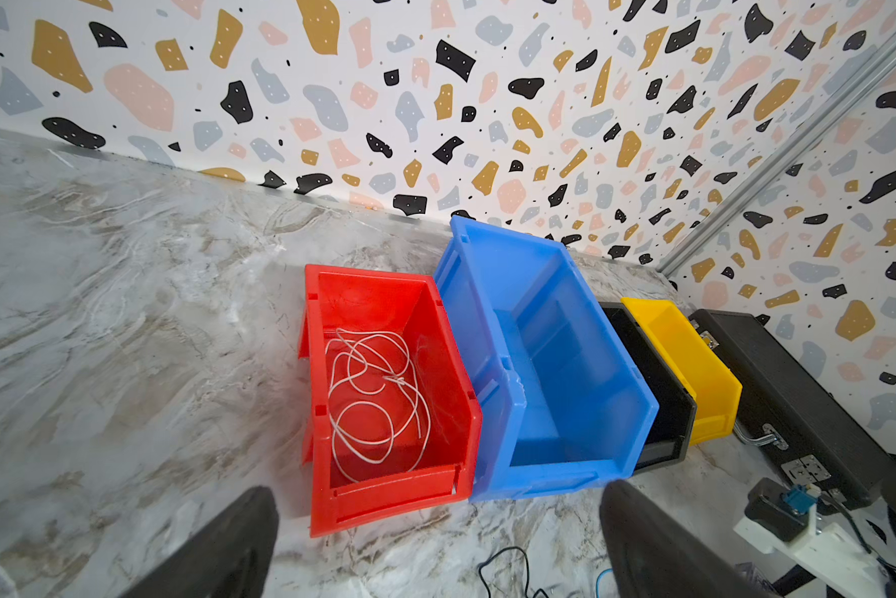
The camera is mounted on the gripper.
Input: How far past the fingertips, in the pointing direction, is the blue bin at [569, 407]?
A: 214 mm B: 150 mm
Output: A: 214 mm
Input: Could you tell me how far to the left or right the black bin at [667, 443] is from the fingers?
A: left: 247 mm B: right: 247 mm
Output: B: right: 247 mm
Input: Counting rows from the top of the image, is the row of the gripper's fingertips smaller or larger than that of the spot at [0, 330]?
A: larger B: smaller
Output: A: larger
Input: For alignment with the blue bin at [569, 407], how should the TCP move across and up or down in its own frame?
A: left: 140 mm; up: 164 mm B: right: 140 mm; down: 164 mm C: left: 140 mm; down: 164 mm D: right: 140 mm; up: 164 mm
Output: B: right: 140 mm; down: 164 mm
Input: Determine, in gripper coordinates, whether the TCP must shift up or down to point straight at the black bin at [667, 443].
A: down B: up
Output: A: down
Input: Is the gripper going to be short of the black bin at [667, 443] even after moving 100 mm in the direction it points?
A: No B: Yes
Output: B: Yes
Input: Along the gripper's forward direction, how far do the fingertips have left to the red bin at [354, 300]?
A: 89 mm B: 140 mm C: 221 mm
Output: C: 221 mm
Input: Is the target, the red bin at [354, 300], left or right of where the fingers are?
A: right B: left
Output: B: left
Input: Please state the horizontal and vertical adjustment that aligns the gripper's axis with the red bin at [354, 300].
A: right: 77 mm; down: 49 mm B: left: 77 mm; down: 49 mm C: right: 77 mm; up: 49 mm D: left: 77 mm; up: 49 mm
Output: B: left: 77 mm; down: 49 mm
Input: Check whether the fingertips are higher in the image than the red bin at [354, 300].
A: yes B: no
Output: B: no
